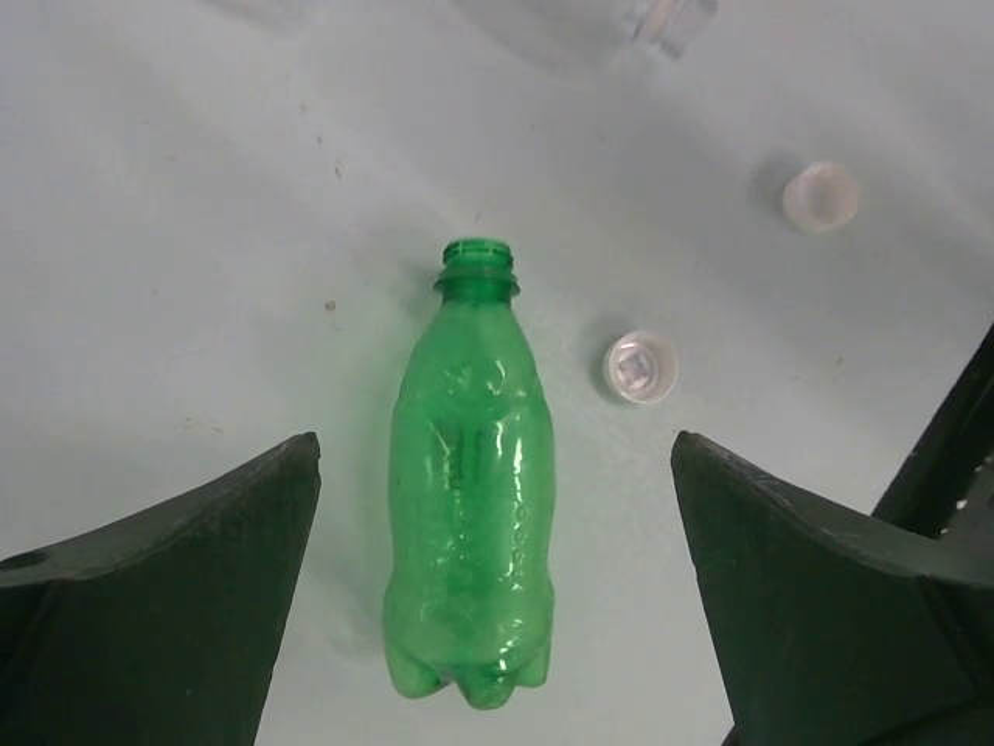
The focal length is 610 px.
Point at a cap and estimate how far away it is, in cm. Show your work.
Pixel: (640, 361)
Edges: (604, 367), (676, 367)
Apparent span = 676 − 604 = 72 px
Actual span ≈ 3.2 cm
Distance from the camera = focal length × actual span / apparent span = 610 × 3.2 / 72 = 27.1 cm
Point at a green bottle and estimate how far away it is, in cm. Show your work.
Pixel: (468, 606)
Edges: (467, 700), (473, 240)
Apparent span = √((473 − 467)² + (700 − 240)²) = 460 px
Actual span ≈ 15.6 cm
Distance from the camera = focal length × actual span / apparent span = 610 × 15.6 / 460 = 20.7 cm
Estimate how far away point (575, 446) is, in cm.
25.8
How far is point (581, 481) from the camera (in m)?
0.257
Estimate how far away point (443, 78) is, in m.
0.263
